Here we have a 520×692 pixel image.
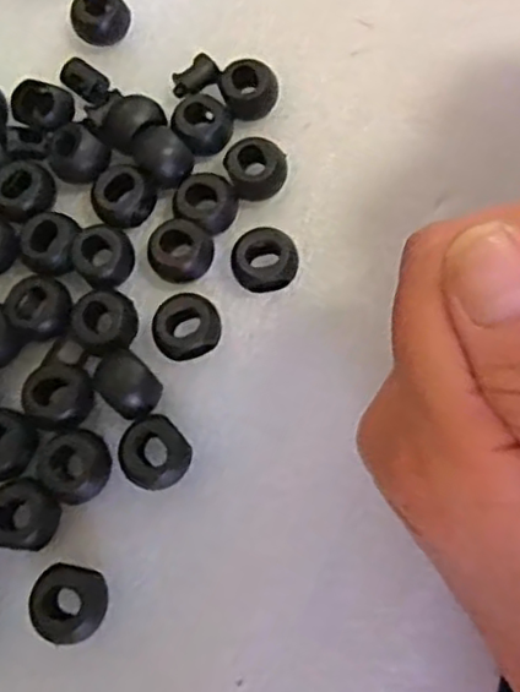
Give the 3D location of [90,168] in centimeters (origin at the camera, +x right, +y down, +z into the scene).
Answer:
(-4.8, -5.1, 21.5)

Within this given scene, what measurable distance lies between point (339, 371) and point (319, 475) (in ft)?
0.088

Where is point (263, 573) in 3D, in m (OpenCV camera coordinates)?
(0.001, 0.054, 0.200)

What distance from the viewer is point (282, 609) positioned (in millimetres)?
197

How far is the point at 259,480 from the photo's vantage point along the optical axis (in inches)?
8.02

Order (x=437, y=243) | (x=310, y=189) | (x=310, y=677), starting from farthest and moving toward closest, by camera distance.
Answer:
1. (x=310, y=189)
2. (x=310, y=677)
3. (x=437, y=243)

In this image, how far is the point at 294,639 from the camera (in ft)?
0.643

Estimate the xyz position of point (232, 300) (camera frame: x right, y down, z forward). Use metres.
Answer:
(-0.007, -0.013, 0.212)

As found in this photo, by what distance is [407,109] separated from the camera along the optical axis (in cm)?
21.9

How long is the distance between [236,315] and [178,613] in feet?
0.245

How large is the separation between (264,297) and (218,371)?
2.3 centimetres

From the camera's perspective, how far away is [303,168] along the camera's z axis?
218 mm

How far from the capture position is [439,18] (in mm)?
222

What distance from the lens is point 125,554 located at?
20.4 cm

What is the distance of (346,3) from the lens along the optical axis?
0.748 ft

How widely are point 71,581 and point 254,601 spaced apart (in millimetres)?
44

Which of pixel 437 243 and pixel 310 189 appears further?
pixel 310 189

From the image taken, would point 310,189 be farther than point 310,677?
Yes

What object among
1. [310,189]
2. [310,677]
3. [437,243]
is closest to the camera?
[437,243]

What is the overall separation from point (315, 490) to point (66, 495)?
2.41 inches

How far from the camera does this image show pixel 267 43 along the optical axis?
22.9cm

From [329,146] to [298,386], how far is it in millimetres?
70

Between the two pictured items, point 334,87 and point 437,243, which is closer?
point 437,243
